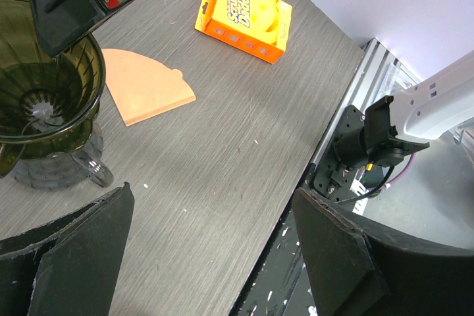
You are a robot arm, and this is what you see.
Moving the brown paper coffee filter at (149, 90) which way, left or right, would make it more off-centre in the picture?
Left
Suppose the image is cut down the middle and the two halves trade places. Would the brown paper coffee filter then sit in the right-hand half?
Yes
